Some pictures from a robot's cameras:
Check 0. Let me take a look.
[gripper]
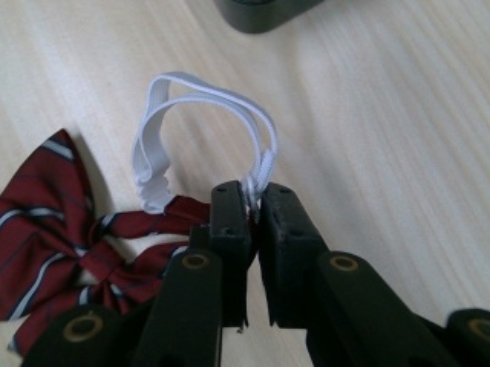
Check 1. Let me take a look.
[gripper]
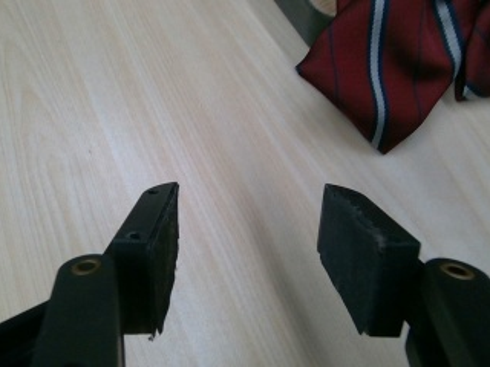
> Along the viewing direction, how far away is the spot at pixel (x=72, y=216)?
177 mm
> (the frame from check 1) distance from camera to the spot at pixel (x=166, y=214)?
85 mm
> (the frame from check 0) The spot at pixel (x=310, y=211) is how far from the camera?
167 mm
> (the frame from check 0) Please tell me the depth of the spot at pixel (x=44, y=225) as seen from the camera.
155 mm
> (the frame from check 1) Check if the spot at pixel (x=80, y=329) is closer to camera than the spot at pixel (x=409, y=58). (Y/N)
Y
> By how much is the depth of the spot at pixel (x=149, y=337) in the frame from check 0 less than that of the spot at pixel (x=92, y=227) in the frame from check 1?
124 mm
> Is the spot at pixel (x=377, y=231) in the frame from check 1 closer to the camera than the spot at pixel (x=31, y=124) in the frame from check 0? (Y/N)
Y
